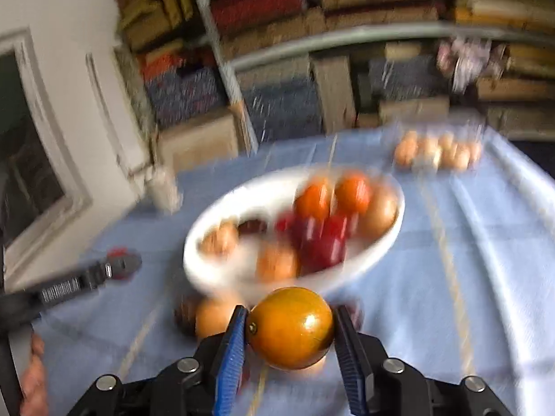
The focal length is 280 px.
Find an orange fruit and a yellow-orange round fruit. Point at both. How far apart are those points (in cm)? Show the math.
Orange fruit: at (352, 187), depth ≈ 30.4 cm
Yellow-orange round fruit: at (289, 327), depth ≈ 11.0 cm
Offset in the image plane ≈ 12.2 cm
Depth offset = 30.4 - 11.0 = 19.4 cm
Distance = √(offset in the image plane² + depth offset²) = √(12.2² + 19.4²) = 22.9 cm
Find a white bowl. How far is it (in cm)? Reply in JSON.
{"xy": [267, 195], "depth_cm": 41.1}
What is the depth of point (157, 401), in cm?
5.9
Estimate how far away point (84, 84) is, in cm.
103.0
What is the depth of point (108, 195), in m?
1.30
